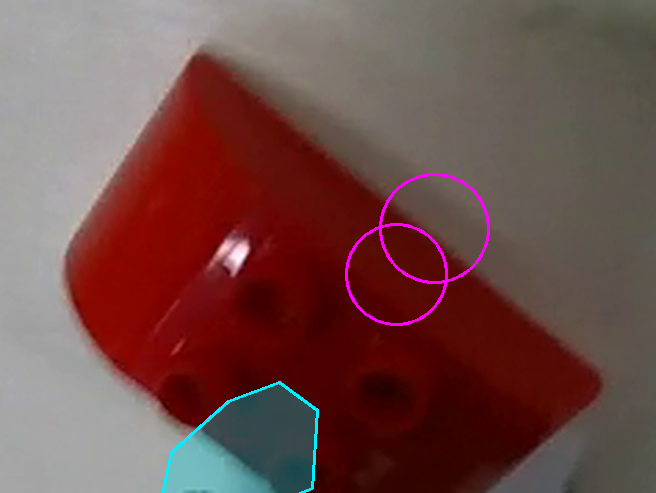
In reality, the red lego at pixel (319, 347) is 34 mm wide.
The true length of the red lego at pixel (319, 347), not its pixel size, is 55 mm.
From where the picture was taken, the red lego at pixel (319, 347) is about 117 mm away.
